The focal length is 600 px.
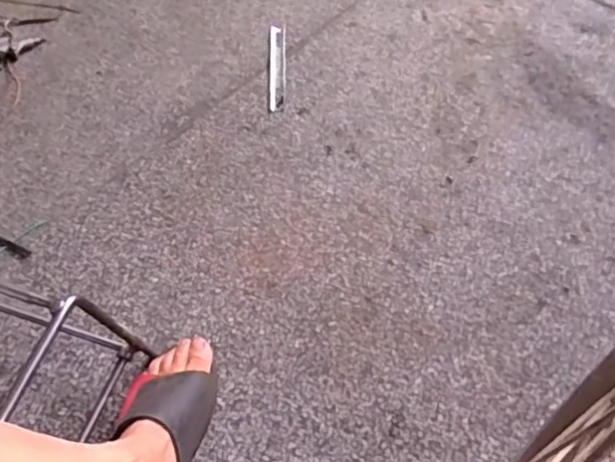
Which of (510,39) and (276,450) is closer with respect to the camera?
(276,450)

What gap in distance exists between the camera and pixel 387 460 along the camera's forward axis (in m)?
0.615

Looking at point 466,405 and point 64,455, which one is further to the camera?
point 466,405

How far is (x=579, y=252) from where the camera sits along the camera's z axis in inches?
28.16

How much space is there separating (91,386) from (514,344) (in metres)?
0.474

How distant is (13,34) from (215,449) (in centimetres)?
76.0

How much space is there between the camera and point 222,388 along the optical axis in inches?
26.23

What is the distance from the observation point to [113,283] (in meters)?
0.739

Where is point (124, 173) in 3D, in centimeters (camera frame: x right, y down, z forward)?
(-25.1, -7.9, 82.9)

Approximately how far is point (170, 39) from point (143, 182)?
28.4 cm

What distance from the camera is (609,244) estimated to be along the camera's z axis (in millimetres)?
718

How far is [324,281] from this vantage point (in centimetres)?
72.3

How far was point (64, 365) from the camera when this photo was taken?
69.0 cm

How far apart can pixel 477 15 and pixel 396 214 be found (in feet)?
1.280

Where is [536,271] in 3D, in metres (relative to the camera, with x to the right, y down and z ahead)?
(0.269, 0.047, 0.709)

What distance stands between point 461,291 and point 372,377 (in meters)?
0.147

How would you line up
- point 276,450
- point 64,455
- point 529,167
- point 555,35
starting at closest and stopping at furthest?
point 64,455 < point 276,450 < point 529,167 < point 555,35

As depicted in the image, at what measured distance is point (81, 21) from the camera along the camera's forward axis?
100.5cm

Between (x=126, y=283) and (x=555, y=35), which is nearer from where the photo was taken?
(x=126, y=283)

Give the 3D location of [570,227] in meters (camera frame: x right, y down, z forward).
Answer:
(0.320, -0.004, 0.733)

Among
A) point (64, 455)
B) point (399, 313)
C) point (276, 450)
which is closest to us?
point (64, 455)

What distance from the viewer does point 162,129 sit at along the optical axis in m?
0.865

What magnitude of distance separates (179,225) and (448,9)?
1.777ft
